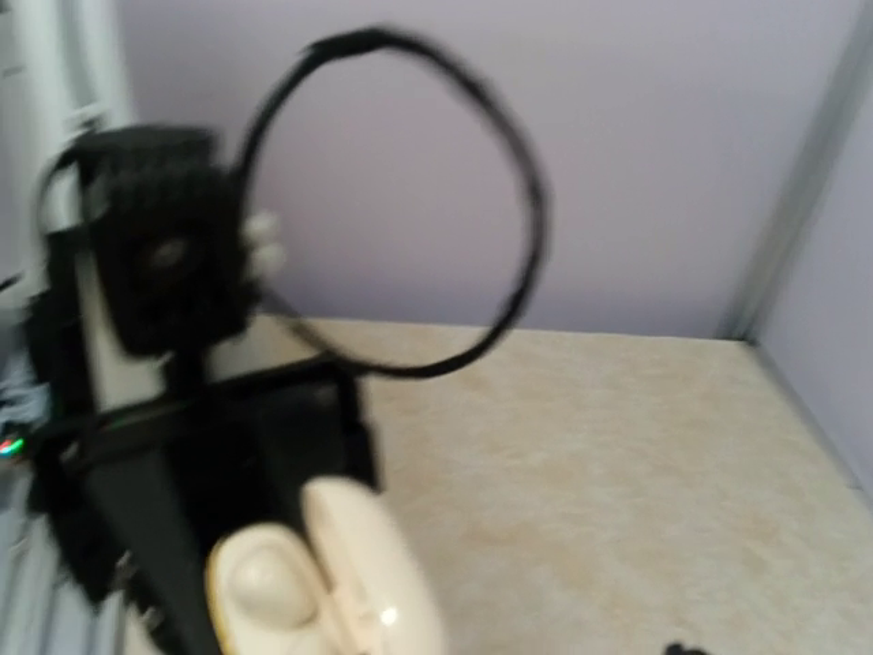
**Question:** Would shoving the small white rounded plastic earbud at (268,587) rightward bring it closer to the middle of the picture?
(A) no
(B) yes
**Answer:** (B)

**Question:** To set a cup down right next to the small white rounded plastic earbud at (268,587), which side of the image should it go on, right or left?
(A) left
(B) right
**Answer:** (A)

